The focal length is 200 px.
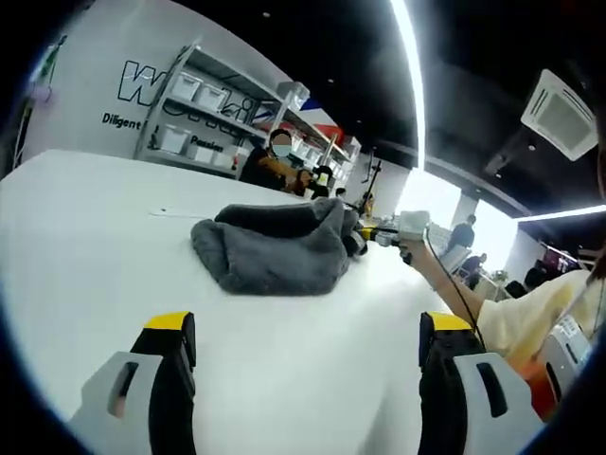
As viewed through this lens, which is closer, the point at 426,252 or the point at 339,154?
the point at 426,252

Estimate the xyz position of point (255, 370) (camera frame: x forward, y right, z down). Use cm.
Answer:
(11.9, -3.8, 10.6)

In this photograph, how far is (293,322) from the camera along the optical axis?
193 millimetres

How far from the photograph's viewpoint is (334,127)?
15.555 ft

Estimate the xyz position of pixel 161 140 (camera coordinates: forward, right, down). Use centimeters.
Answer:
(152.5, -149.3, -89.1)

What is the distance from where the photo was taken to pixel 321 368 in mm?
143

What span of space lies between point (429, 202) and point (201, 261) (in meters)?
6.291

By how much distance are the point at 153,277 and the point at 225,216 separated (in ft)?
0.649

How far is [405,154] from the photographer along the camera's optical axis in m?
5.409

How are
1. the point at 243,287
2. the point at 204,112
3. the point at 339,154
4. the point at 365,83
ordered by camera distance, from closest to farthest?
1. the point at 243,287
2. the point at 204,112
3. the point at 365,83
4. the point at 339,154

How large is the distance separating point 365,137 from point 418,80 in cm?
379.1

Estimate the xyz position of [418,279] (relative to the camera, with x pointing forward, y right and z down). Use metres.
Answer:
(0.565, 0.362, 0.167)

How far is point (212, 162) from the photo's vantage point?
6.762 ft

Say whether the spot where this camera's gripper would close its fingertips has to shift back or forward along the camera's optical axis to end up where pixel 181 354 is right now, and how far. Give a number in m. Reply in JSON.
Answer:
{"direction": "back", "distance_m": 0.064}

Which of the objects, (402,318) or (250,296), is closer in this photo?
(250,296)

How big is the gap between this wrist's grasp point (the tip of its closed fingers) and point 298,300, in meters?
0.121

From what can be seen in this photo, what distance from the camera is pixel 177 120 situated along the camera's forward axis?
1838 millimetres

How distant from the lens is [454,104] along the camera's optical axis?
2029mm

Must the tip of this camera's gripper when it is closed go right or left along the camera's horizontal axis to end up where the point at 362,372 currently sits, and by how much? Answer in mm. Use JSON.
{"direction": "right", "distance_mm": 55}

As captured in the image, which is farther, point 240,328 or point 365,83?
point 365,83

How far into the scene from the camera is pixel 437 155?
4.128 meters

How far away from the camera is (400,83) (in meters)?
2.286

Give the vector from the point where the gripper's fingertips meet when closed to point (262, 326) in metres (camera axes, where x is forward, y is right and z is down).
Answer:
(0.046, -0.039, 0.043)

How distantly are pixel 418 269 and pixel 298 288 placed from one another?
33.3 cm

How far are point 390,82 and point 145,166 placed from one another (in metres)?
3.351

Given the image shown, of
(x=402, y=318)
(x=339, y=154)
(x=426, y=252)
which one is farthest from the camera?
(x=339, y=154)

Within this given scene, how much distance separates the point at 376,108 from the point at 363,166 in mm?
2658
